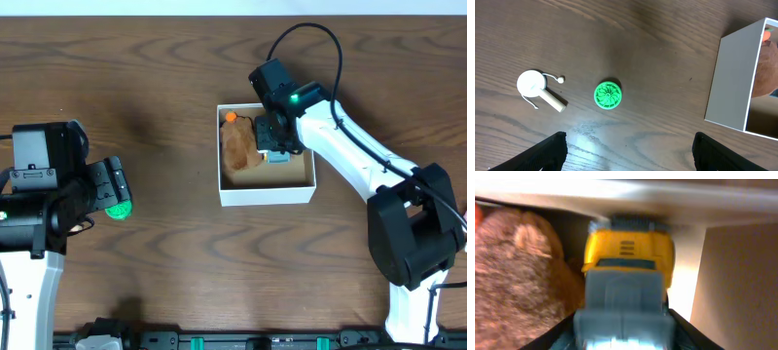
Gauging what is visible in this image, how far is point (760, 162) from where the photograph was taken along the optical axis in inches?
13.63

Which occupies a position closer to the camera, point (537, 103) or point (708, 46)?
point (537, 103)

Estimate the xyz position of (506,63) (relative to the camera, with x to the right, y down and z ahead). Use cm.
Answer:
(-23.2, -4.2, 29.2)

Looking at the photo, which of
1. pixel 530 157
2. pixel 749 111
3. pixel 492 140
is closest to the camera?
pixel 530 157

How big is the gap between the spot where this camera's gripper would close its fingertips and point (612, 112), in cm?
21.9

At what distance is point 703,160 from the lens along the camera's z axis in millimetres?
78

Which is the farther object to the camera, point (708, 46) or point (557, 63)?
point (708, 46)

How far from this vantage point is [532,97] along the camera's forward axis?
29.5 cm

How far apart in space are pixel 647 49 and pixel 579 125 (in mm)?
207

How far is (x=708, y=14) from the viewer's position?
1.119 ft

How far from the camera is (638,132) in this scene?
31.7 centimetres

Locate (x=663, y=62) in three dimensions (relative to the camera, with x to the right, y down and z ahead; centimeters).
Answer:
(7.7, -5.0, 32.6)

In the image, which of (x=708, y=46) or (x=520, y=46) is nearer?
(x=520, y=46)

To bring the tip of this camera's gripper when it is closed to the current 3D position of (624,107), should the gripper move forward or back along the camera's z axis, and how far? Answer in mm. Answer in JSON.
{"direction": "forward", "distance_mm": 219}

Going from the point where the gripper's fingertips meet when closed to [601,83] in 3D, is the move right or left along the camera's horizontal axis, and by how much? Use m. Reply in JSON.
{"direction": "left", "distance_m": 0.047}

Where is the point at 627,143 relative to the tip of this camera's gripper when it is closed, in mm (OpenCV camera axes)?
(1, 83, 218)

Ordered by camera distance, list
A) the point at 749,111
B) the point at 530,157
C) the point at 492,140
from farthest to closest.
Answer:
the point at 749,111 > the point at 492,140 > the point at 530,157

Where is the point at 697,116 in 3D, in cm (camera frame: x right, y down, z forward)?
(15.2, 6.8, 33.2)

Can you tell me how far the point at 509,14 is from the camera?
295 millimetres

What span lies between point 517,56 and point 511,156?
190 mm

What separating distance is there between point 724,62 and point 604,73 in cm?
24.7

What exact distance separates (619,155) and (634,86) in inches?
5.66

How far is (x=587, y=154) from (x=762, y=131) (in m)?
0.390

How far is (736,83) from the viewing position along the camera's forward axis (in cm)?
27.0

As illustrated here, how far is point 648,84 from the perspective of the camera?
0.321 m

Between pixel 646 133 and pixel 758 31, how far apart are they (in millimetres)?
266

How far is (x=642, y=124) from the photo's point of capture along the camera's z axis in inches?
12.52
